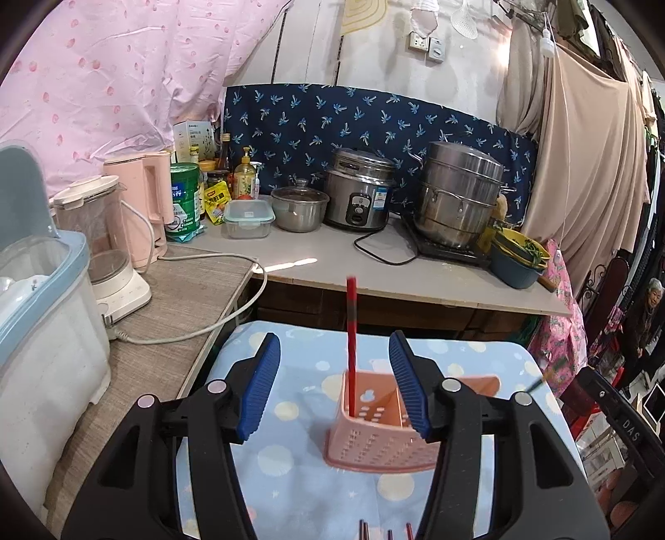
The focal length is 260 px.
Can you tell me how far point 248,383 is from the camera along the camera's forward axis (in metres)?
0.079

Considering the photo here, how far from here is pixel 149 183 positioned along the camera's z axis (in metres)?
0.397

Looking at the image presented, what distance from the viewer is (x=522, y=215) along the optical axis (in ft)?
3.010

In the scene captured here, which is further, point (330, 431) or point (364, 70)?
point (364, 70)

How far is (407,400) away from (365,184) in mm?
752

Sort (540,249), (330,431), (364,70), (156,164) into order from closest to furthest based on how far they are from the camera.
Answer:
(330,431) < (156,164) < (540,249) < (364,70)

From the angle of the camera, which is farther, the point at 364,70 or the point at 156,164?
the point at 364,70

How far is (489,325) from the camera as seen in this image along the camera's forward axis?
0.781 meters

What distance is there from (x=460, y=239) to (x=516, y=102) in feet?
2.741

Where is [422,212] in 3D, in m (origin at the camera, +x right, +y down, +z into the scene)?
(0.295, -0.185, 0.792)

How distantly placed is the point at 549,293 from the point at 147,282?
4.094 ft

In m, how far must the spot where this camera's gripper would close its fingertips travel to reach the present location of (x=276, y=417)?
0.266

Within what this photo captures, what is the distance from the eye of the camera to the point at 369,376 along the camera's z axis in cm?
24.1

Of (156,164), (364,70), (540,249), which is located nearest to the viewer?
(156,164)

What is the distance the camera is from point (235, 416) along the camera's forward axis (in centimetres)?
6.5

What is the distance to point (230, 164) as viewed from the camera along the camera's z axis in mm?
860

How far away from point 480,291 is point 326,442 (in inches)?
22.97

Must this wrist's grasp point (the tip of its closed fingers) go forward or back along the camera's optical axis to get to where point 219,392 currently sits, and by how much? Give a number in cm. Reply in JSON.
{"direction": "back", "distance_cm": 6.0}

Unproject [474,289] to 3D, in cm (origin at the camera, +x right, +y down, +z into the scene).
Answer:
(40.6, 5.8, 65.3)

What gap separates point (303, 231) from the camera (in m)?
0.796

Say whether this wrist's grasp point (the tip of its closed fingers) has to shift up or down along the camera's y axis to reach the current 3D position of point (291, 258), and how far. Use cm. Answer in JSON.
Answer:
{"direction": "up", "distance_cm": 6.2}

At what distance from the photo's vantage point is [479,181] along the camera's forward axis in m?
0.637

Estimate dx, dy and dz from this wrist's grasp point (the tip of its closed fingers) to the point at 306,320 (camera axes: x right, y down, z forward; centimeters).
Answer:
(-8.1, 11.8, 61.9)

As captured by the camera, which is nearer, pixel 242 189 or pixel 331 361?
pixel 331 361

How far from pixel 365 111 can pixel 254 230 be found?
655 mm

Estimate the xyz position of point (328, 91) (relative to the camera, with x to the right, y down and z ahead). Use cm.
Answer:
(-1.9, -70.9, 84.0)

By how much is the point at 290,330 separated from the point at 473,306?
0.465m
